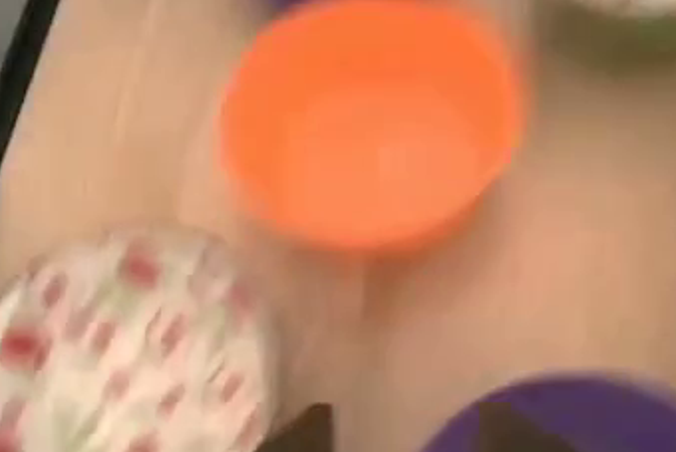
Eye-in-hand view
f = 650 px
Estimate how far the speckled bowl seen at 104,395 sits to the left or right of the gripper tips.
1. left: 10.3 cm
2. right: 10.3 cm

1. left: 10.3 cm

Homework: in the wrist camera image, how far above or below the gripper axis is the orange bowl seen at 372,116?
1. up: 3.7 cm
2. down: 3.7 cm

1. up: 3.7 cm

What is the forward (approach-axis) distance from the jaw tips to the speckled bowl seen at 104,395?
1. 24.3 cm
2. 6.3 cm
3. 12.4 cm
4. 47.7 cm

3. 12.4 cm

remaining gripper advance to the orange bowl seen at 372,116?
1. 88.1 cm
2. 54.9 cm
3. 21.3 cm
4. 34.1 cm

3. 21.3 cm

